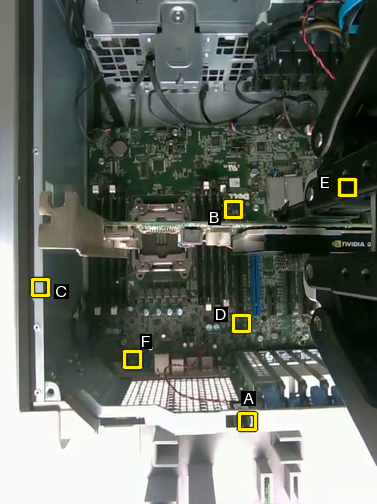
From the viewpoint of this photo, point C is 24 centimetres away.
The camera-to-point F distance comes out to 38 centimetres.
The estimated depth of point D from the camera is 39 centimetres.
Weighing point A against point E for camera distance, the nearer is point E.
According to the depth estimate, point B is 39 centimetres from the camera.
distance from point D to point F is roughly 14 centimetres
